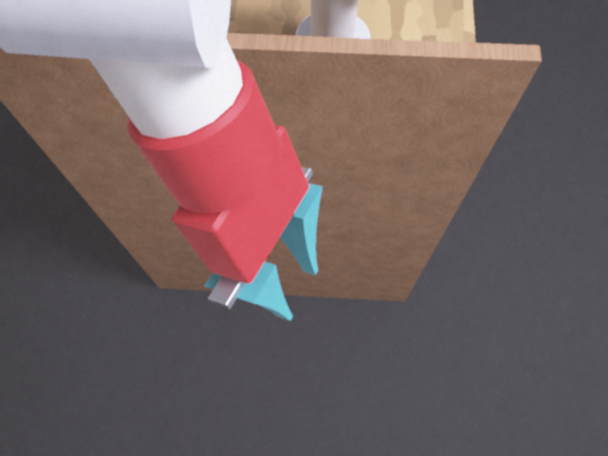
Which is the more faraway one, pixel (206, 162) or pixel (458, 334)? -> pixel (458, 334)
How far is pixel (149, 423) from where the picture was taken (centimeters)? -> approximately 130 cm
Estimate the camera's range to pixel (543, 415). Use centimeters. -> approximately 130 cm
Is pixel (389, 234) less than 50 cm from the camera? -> no
